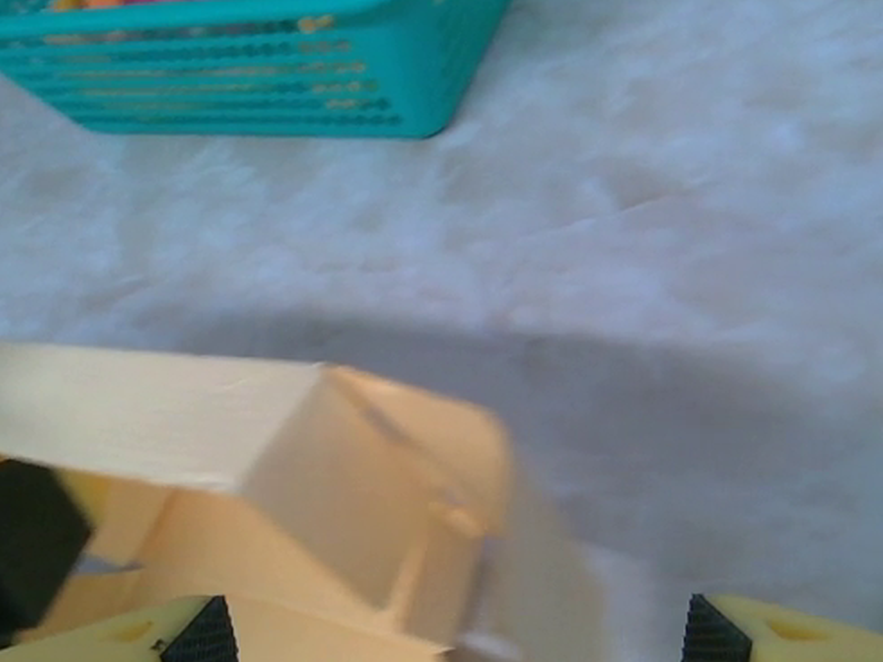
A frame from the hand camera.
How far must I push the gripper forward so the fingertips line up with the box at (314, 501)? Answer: 2.2 inches
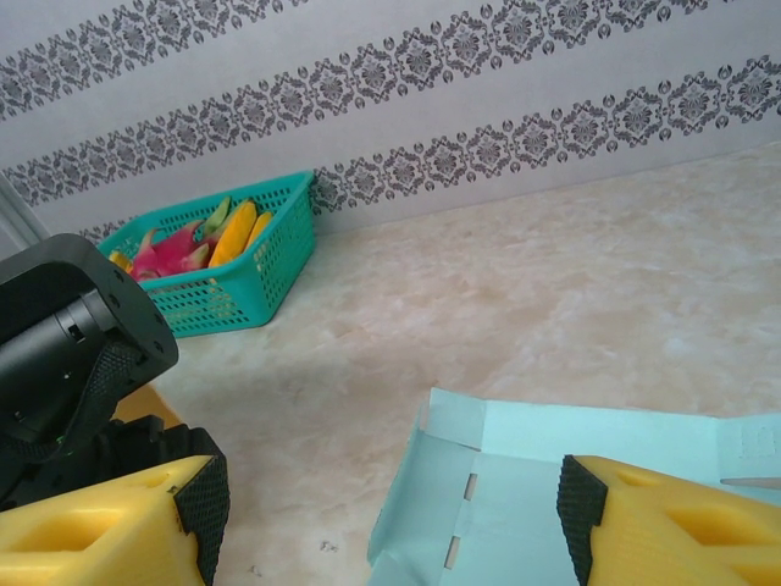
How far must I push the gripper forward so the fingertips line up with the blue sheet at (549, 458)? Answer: 6.8 inches
